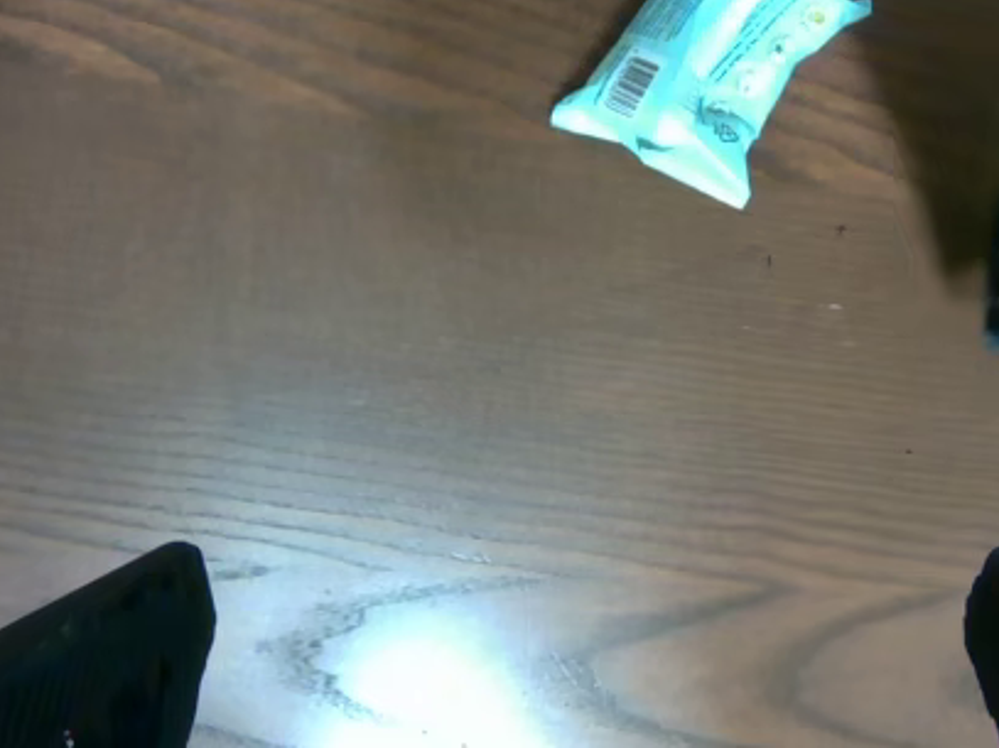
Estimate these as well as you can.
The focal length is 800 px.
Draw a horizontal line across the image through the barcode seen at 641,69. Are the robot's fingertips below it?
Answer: yes
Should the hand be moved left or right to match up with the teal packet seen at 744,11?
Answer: right
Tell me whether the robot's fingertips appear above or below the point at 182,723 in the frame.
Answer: above
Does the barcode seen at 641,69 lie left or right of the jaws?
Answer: right
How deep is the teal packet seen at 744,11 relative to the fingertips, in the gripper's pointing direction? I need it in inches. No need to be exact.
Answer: 10 inches
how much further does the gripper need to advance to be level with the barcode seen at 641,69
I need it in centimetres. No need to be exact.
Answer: 25 centimetres
